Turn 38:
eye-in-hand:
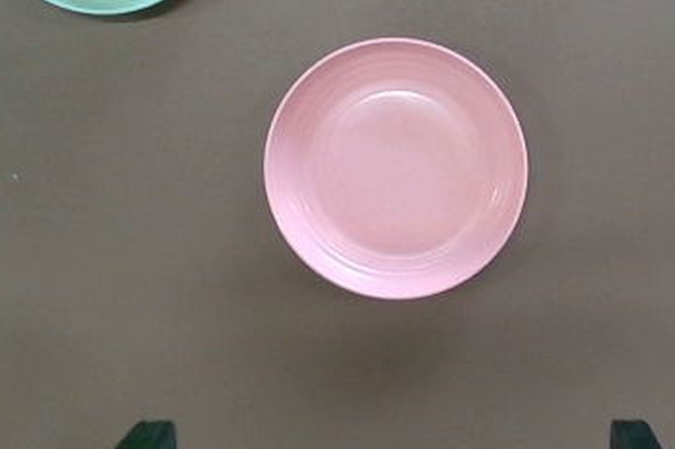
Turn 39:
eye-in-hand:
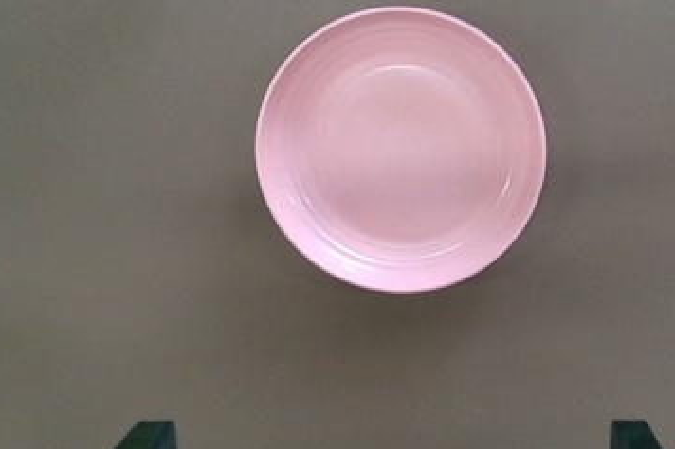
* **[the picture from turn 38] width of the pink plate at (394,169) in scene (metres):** 0.197
